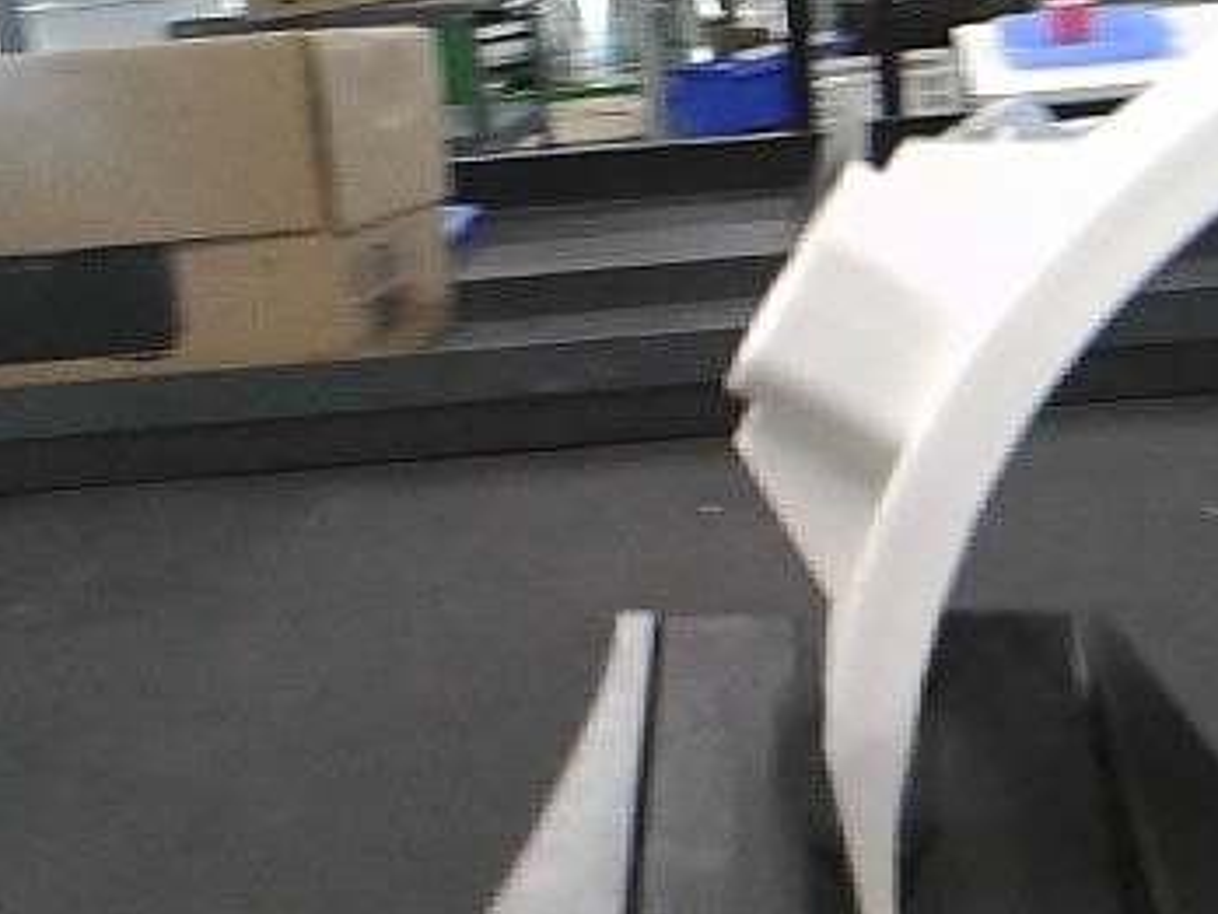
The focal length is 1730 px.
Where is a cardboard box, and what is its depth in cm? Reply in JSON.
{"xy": [82, 215], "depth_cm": 109.6}
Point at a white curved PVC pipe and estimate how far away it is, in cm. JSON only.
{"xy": [953, 274], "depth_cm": 9.8}
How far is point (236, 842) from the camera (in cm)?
75.9
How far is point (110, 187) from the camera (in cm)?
109.1
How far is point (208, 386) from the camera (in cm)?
109.9
